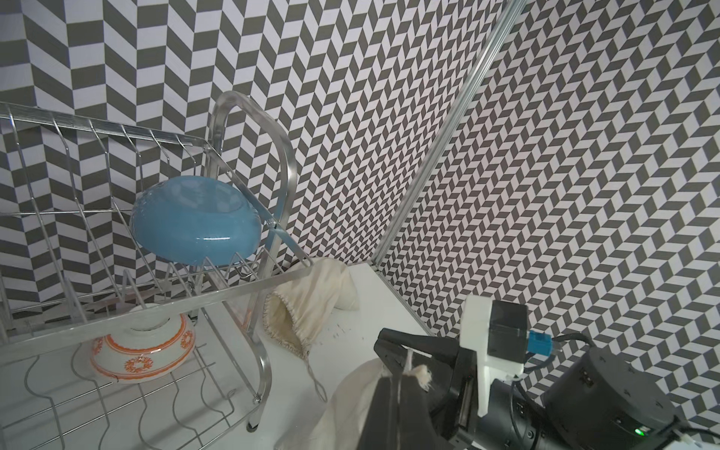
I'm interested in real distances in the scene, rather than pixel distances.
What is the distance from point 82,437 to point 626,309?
37.81 inches

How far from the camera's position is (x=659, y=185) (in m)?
0.503

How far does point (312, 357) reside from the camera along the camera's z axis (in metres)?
0.556

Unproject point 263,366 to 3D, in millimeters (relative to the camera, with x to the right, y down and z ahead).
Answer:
(-153, 168, 344)

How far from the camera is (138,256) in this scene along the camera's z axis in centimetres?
43.9

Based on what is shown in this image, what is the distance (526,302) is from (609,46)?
0.565 meters

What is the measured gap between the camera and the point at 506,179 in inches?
26.51

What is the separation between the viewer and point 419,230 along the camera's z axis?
843 millimetres

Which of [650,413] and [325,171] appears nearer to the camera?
[650,413]

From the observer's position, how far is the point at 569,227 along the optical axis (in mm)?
597

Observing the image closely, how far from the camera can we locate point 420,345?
0.840 ft

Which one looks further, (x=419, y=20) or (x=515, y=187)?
(x=515, y=187)

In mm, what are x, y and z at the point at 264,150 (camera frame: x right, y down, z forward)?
(-206, -149, 469)

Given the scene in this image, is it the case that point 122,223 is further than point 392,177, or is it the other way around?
point 392,177

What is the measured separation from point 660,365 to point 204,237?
848 millimetres

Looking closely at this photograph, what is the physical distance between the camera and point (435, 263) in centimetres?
81.8

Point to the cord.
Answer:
[423, 377]

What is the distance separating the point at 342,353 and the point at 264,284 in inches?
17.48
